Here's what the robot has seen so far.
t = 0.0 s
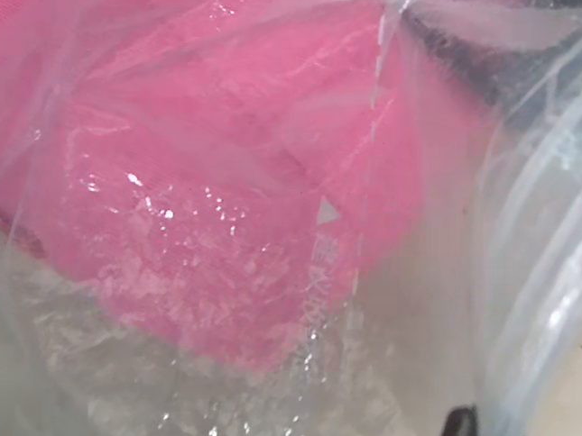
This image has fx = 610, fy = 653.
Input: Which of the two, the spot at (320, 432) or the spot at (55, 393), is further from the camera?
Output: the spot at (55, 393)
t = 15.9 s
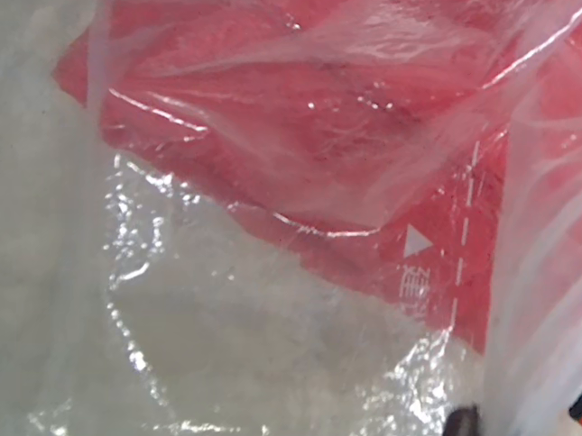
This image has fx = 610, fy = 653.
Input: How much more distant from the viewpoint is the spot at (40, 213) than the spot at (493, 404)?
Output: 0.182 m
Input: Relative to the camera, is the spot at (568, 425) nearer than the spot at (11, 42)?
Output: yes
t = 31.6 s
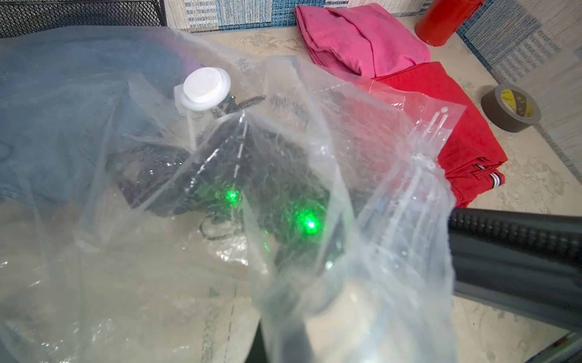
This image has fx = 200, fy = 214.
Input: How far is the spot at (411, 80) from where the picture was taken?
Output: 0.412 m
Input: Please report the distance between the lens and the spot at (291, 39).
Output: 0.482 m
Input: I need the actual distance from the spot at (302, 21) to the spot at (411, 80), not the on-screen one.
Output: 0.267 m
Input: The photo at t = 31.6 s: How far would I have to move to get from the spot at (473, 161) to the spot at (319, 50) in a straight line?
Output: 0.352 m
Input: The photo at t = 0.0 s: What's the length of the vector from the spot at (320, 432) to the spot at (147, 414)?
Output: 0.083 m
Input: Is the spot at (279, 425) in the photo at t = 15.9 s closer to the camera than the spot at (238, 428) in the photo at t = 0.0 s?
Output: yes
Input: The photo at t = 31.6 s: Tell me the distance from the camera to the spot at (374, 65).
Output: 0.403 m
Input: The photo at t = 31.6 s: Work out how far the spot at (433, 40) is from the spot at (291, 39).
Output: 0.376 m
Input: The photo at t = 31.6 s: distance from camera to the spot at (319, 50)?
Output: 0.430 m
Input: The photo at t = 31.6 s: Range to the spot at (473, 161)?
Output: 0.356 m
